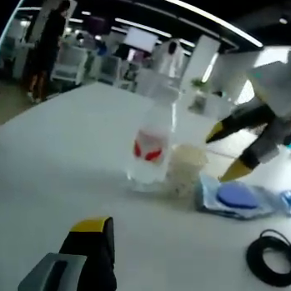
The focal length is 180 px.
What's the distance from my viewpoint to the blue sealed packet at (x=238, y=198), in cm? 32.7 cm
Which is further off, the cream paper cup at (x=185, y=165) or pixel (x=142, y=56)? pixel (x=142, y=56)
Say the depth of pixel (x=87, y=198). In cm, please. 25.3 cm
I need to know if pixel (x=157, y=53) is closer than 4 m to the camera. yes
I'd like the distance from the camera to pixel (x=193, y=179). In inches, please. 11.4 in
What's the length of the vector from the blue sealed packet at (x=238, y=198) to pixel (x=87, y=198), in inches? 11.7 in
